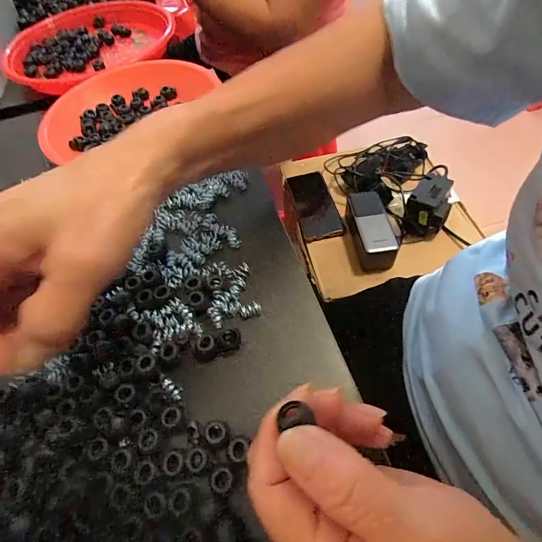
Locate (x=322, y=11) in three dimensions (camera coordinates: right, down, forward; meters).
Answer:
(0.101, -0.514, 0.650)

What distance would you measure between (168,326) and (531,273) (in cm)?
24.7

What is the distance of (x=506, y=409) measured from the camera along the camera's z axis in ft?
0.88

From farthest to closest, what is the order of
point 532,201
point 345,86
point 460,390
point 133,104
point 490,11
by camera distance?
point 133,104
point 460,390
point 345,86
point 532,201
point 490,11

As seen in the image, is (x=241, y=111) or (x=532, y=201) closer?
(x=241, y=111)

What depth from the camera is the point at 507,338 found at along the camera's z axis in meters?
0.26

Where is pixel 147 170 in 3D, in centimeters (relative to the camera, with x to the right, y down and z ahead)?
(-6.1, -4.9, 16.2)

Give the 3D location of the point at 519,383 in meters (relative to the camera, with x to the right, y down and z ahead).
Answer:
(0.178, 0.080, 0.252)

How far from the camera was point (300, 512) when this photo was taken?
0.418ft

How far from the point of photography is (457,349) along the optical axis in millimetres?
311

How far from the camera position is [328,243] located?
595 millimetres

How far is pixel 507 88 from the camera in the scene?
0.732 ft

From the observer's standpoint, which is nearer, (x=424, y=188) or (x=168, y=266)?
(x=168, y=266)

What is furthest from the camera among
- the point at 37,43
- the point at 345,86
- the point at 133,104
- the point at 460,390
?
the point at 37,43

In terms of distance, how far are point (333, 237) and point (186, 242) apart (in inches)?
14.60

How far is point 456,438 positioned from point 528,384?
80 millimetres

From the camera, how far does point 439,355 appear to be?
325mm

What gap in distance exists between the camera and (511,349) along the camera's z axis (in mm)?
259

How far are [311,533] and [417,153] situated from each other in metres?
0.68

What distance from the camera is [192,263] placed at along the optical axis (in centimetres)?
26.7

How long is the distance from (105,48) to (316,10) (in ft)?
1.35

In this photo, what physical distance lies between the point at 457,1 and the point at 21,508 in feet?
1.24

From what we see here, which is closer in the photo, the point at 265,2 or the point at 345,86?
the point at 345,86
